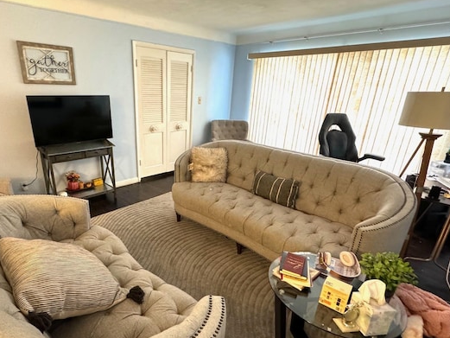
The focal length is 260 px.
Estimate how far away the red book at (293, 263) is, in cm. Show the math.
Endpoints: (279, 265), (307, 265)
Actual span ~ 15.4 cm
Span in pixels = 307 - 279 = 28 px
Depth = focal length * actual span / span in pixels = 260 * 15.4 / 28 = 143.0 cm
